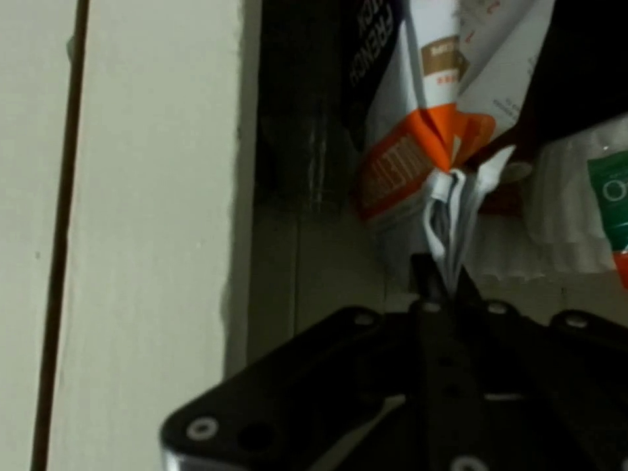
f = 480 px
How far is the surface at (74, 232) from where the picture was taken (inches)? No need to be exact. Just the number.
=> 5
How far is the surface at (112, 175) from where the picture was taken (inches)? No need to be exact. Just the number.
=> 5
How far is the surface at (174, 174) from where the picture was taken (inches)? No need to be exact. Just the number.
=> 5
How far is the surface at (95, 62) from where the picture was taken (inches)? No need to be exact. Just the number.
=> 6
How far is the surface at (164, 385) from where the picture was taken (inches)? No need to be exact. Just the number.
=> 5
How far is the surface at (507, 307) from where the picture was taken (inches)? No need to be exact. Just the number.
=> 5
